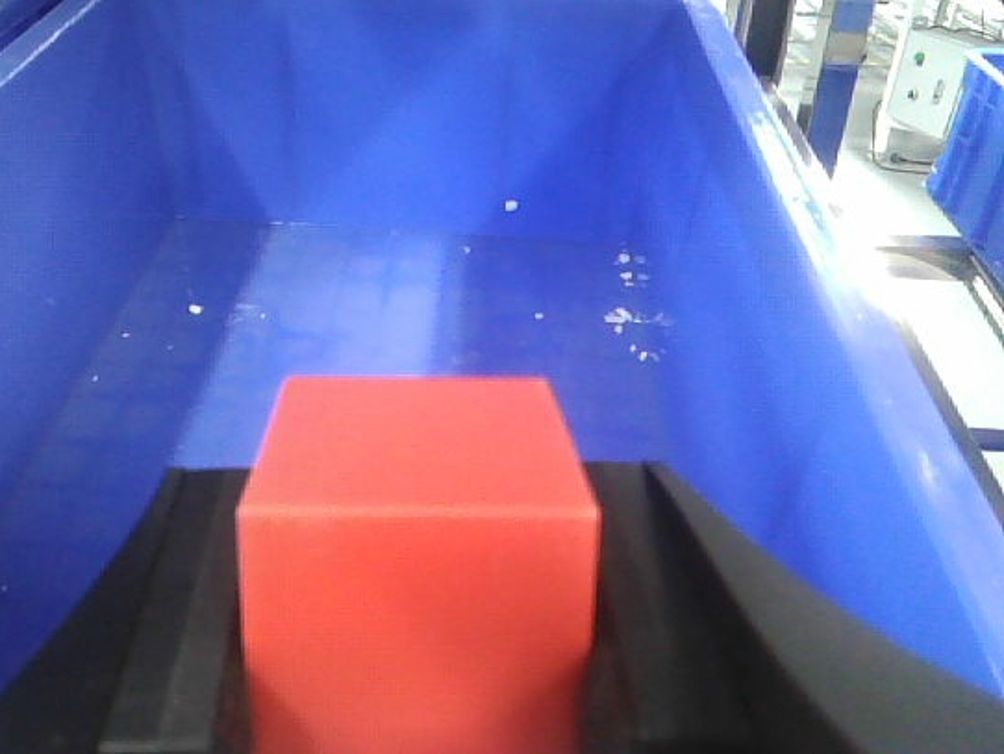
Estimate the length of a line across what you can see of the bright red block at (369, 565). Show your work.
Physical size ≈ 3.2 cm
Opposite edges: (238, 565), (599, 565)
Size in pixels = 599 - 238 = 361 px
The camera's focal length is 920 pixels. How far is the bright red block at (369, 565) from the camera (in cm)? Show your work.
Depth = focal length × physical size / size in pixels = 920 × 3.2 / 361 = 8.2 cm
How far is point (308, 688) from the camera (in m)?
0.079
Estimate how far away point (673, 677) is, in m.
0.076
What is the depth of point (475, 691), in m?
0.085
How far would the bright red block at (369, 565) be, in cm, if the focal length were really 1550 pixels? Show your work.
Depth = focal length × physical size / size in pixels = 1550 × 3.2 / 361 = 13.7 cm
